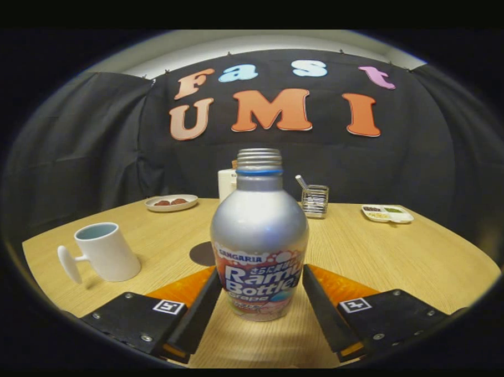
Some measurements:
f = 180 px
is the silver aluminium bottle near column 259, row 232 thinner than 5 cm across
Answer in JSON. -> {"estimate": false}
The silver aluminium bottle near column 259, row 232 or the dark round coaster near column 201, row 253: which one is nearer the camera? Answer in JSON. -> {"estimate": "silver aluminium bottle"}
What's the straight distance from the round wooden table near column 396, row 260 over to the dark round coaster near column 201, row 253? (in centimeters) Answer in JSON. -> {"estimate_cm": 32.9}
